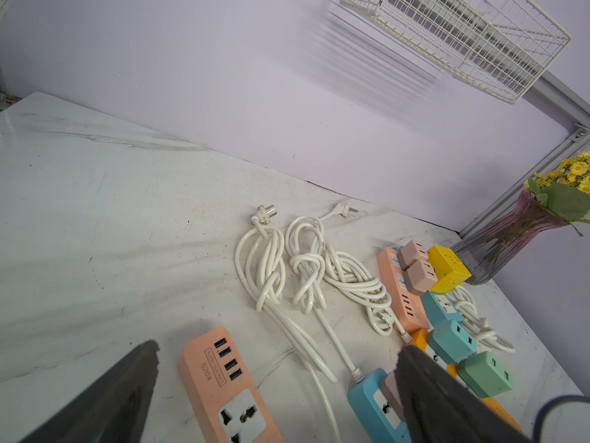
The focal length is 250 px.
From the camera's viewpoint, the farther of the point at <455, 221> and the point at <135, 312> is the point at <455, 221>.
When the point at <9, 341> and the point at <528, 329> are compared by camera distance, the farther is the point at <528, 329>.
In camera coordinates, the point at <243, 73> has a depth of 44.8 centimetres.
The distance of the point at <135, 312> from the point at <528, 329> is about 83.3 centimetres.
Measured from the camera, the farther of the point at <159, 273> and the point at <155, 172> is the point at <155, 172>.
